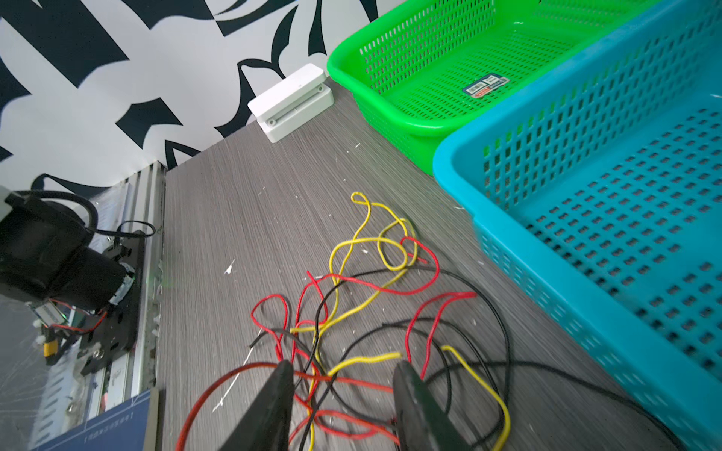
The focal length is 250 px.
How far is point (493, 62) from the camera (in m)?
0.382
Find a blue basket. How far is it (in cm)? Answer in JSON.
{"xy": [583, 174], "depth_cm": 24.3}
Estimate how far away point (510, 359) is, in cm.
18.7
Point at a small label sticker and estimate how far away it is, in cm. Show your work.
Location: (490, 82)
Endpoints: (468, 94), (501, 76)
Apparent size = √((501 − 468)² + (94 − 76)²) = 38 px
Actual size ≈ 5.4 cm
Depth = focal length × actual size / apparent size = 250 × 5.4 / 38 = 35.5 cm
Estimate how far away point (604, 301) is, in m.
0.105
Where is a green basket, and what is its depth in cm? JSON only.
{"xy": [412, 66], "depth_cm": 40.4}
